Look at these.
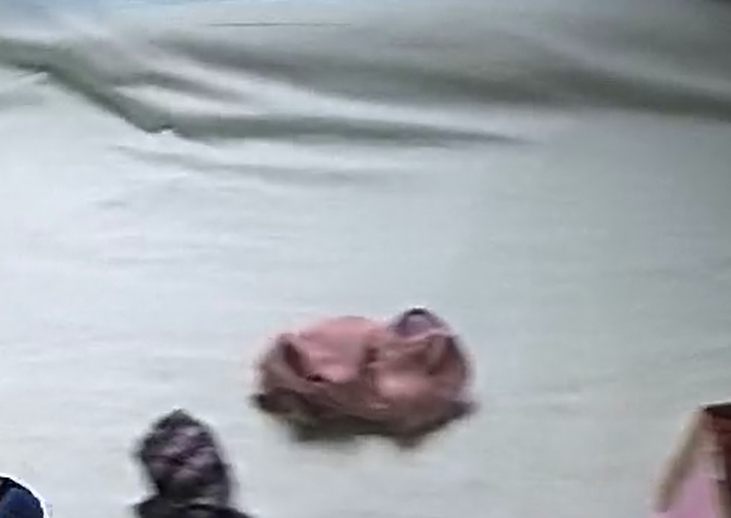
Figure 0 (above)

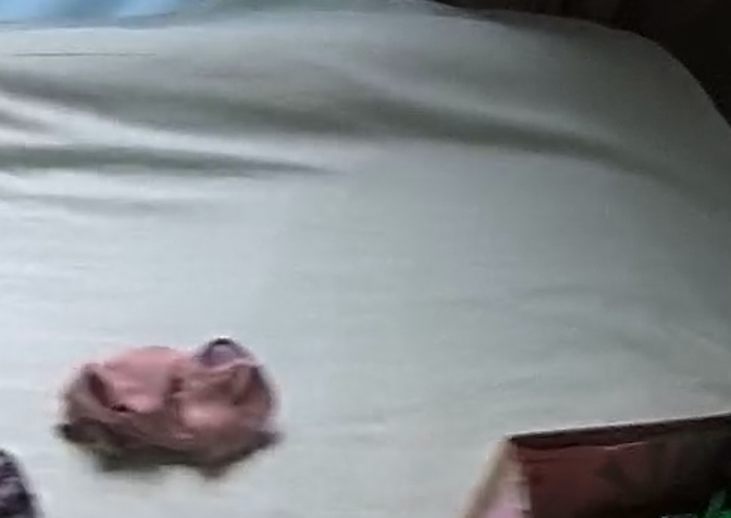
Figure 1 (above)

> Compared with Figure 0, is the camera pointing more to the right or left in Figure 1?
Right
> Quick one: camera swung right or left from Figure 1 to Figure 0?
Left
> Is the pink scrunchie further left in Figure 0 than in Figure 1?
No
